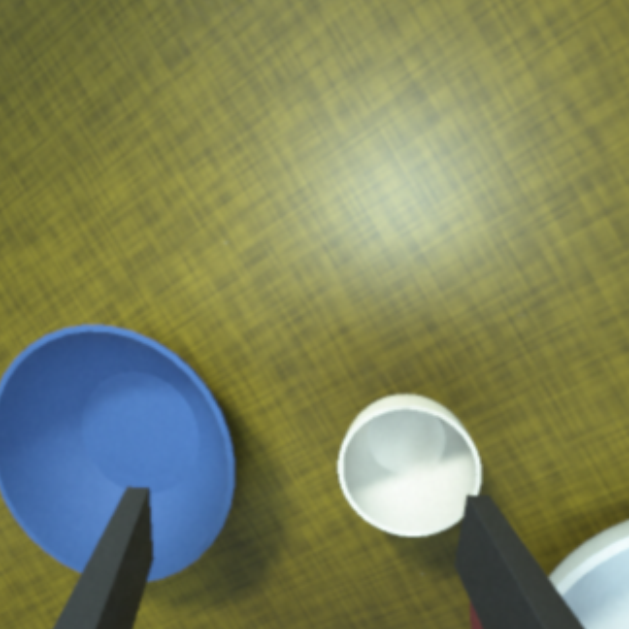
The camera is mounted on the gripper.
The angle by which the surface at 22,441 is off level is 60°.
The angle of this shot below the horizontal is 79°.
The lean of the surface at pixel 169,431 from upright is 90°.
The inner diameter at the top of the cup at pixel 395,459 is 5.5cm.
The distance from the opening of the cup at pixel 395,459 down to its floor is 4.0cm.
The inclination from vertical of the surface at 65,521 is 30°.
